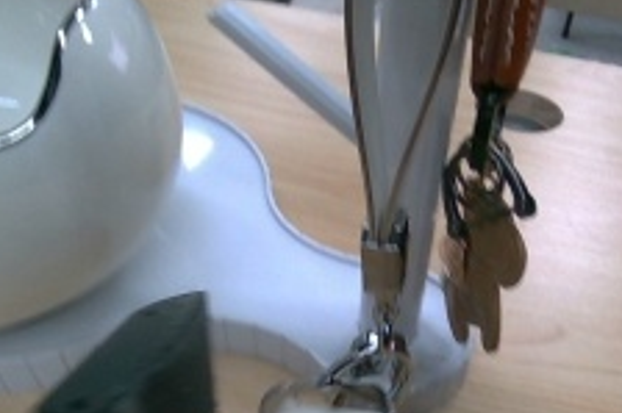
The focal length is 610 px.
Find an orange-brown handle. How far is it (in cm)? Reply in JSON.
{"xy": [503, 56], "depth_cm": 12.5}
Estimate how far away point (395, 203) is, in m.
0.130
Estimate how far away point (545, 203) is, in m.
0.281
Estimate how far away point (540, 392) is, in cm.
20.5
